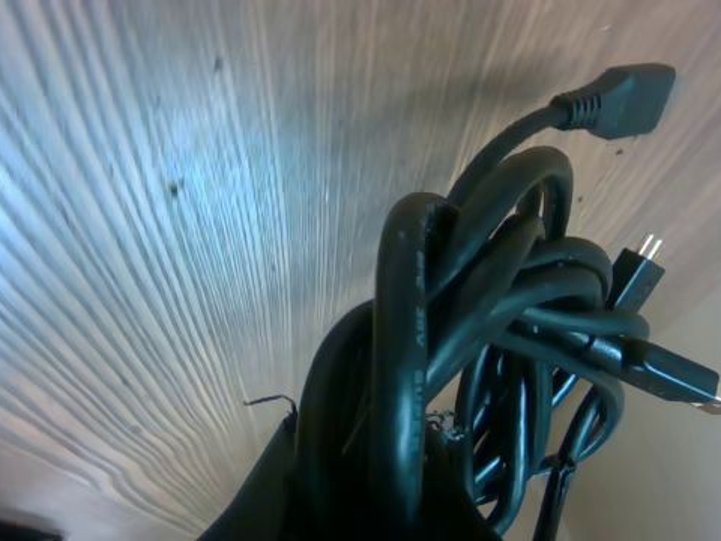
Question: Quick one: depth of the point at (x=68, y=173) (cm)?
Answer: 16.0 centimeters

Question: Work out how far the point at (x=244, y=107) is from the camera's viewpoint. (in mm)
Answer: 162 millimeters

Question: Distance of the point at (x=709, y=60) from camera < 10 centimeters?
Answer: Nope

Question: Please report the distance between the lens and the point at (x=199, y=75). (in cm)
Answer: 14.8 centimeters

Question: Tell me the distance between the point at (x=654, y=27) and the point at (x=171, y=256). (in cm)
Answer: 22.0 centimeters

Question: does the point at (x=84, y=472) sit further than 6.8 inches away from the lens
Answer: Yep

